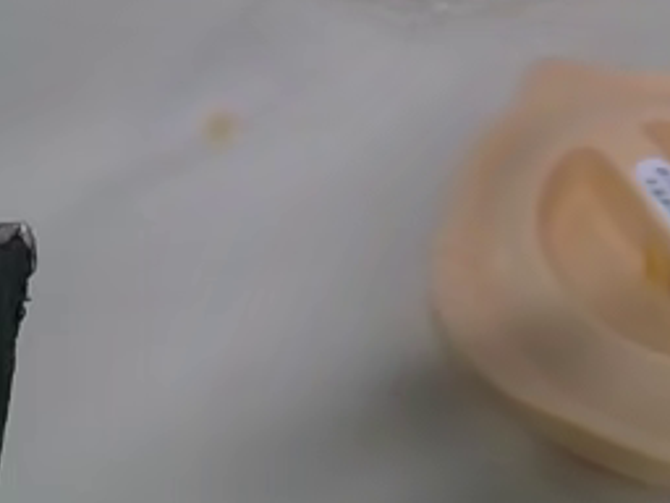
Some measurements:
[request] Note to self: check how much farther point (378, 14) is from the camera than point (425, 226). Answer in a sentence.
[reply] It's 57 millimetres deeper.
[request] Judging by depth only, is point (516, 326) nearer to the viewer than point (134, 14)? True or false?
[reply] true
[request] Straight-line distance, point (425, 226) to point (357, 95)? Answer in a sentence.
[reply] They're about 59 millimetres apart.
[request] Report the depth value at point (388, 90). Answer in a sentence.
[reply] The depth is 343 millimetres.
